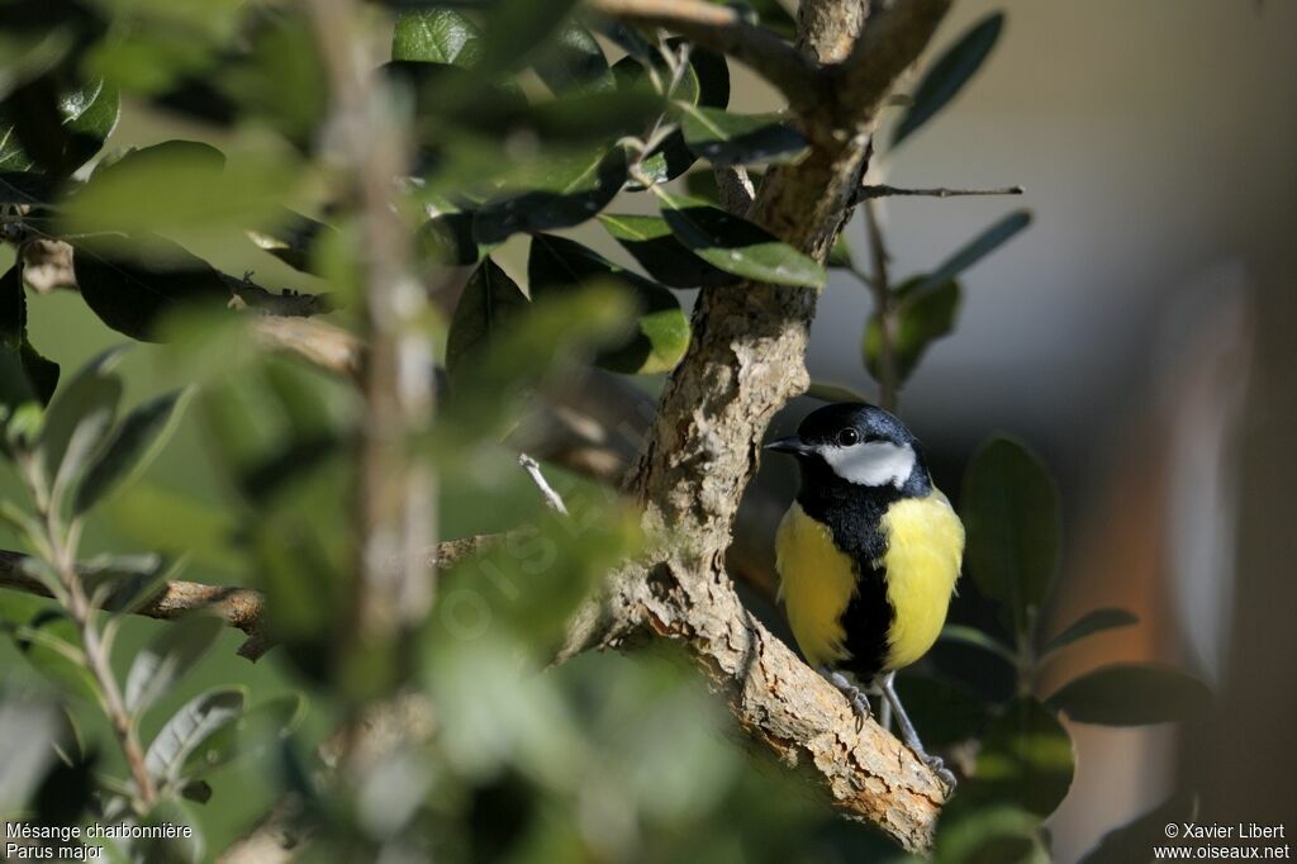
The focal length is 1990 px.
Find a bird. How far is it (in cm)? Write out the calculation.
Location: (866, 555)
Edge pixels: (849, 402), (944, 781)
Apparent size = √((944 - 849)² + (781 - 402)²) = 391 px
Actual size ≈ 10.4 cm
Depth = focal length · actual size / apparent size = 1990 · 10.4 / 391 = 52.9 cm
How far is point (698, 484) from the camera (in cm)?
36.7
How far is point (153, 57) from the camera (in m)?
0.255
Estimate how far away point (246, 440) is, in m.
0.245
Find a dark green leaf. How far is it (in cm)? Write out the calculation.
Location: (1012, 527)
Edge pixels: (1002, 438), (1022, 639)
Apparent size = √((1022 - 1002)² + (639 - 438)²) = 202 px
Actual size ≈ 4.4 cm
Depth = focal length · actual size / apparent size = 1990 · 4.4 / 202 = 43.3 cm
